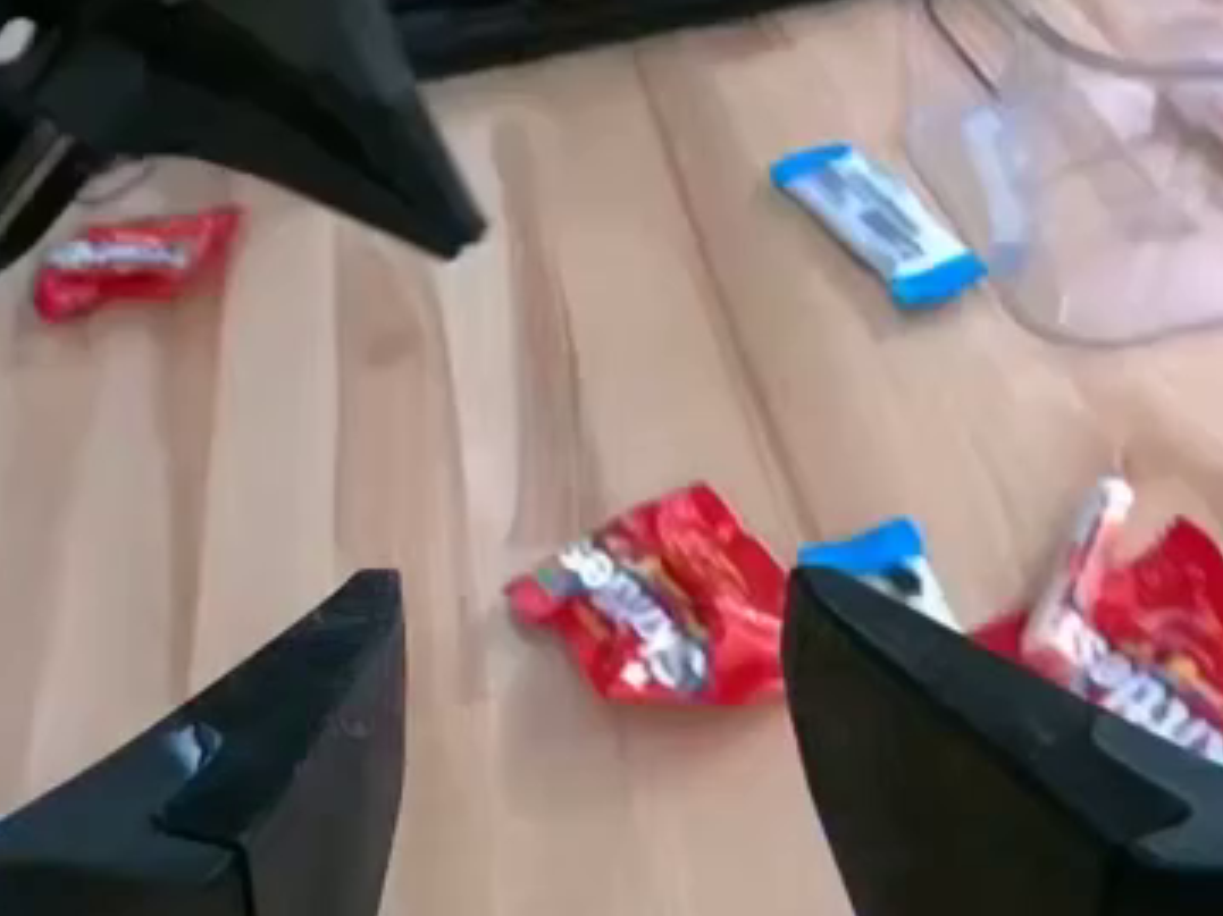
Prompt: Ignore everything else; how wide is the red candy packet at [655, 594]?
Response: 2.4 in.

